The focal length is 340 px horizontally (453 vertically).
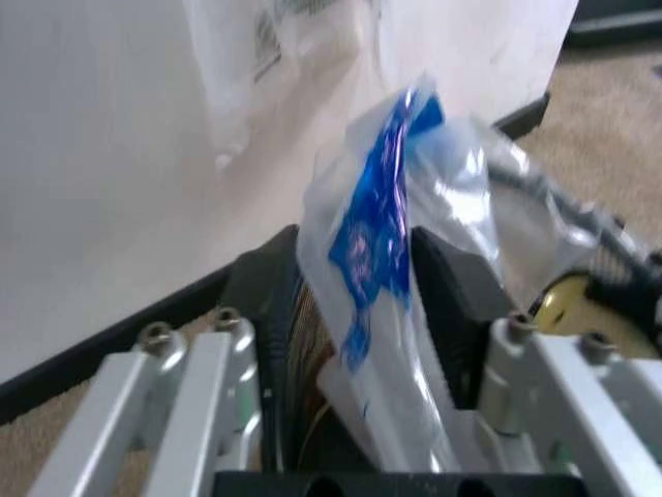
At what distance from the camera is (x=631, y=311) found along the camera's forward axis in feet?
0.674

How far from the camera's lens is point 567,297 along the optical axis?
0.707ft

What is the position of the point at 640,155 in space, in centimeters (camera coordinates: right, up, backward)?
(59.4, 14.0, -63.3)

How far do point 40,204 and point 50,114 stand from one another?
0.067 metres

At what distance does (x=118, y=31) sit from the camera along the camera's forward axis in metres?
0.260

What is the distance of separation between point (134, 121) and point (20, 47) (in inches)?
3.17

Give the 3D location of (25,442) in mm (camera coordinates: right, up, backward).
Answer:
(-350, -163, -387)

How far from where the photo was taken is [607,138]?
0.661m

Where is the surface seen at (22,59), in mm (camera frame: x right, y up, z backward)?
(-220, 105, -240)

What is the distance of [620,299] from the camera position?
0.682 feet

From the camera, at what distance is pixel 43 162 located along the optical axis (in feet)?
0.919

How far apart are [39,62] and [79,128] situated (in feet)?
0.144

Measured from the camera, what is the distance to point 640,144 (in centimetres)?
64.8

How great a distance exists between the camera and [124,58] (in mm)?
272

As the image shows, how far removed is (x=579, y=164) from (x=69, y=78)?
77.2cm

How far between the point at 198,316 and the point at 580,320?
0.429 m

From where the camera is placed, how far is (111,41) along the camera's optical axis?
262 millimetres
